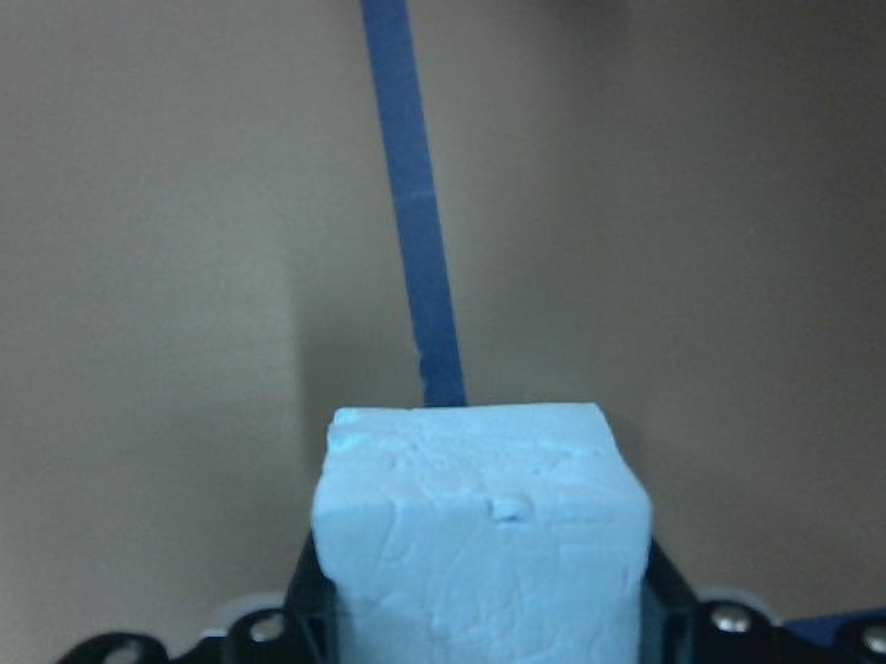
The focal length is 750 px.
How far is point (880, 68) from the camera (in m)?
0.165
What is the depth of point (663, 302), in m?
0.174
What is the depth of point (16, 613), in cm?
18.7
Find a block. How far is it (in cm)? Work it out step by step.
Position in the image: (484, 530)
Edges: (314, 533), (649, 533)
Apparent size = 649 - 314 = 335 px
Physical size ~ 5.5 cm
Distance = focal length * physical size / apparent size = 750 * 5.5 / 335 = 12.3 cm
